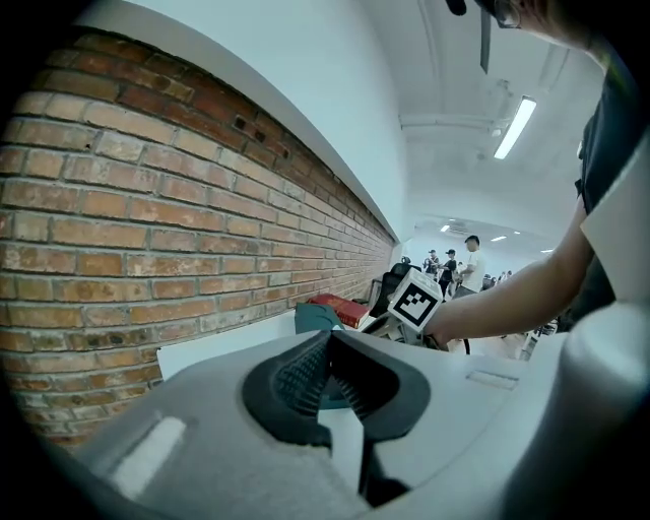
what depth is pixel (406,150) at I'd say 2.15 m.
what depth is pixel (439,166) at I'd say 2.51 m.
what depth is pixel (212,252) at I'd say 0.36 m.
